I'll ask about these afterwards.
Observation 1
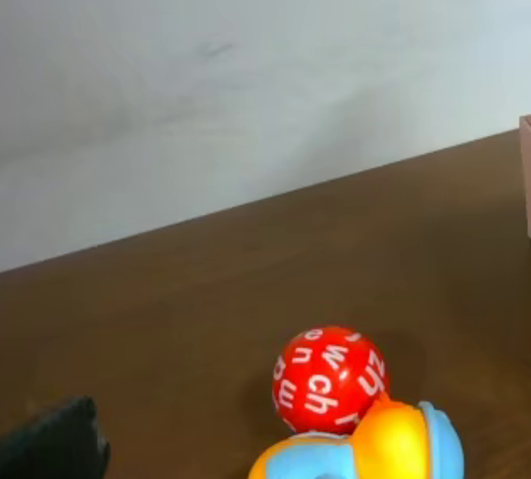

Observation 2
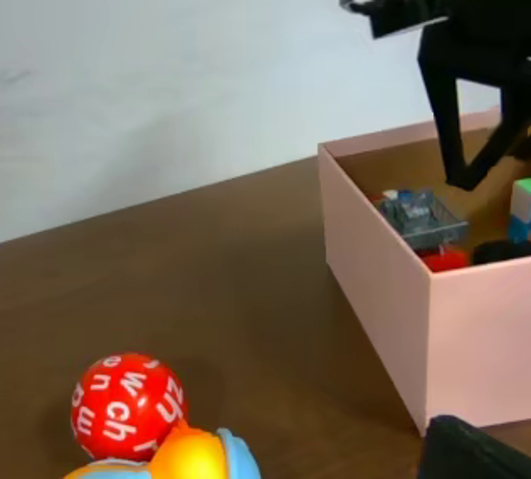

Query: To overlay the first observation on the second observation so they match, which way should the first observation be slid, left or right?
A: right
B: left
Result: B
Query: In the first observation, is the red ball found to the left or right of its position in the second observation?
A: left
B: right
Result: B
